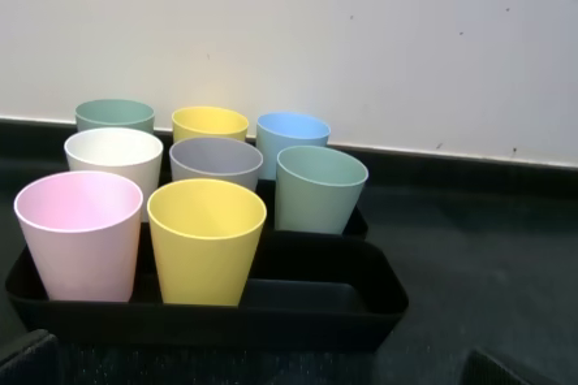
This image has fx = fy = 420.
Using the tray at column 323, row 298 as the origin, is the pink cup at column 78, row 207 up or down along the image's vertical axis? up
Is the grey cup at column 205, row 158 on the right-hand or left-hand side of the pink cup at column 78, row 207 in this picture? right
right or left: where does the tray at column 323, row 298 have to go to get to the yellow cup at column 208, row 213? left
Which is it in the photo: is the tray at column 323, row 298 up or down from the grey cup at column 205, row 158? down
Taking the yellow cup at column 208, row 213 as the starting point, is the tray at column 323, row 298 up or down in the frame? down
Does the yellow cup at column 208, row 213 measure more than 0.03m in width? yes
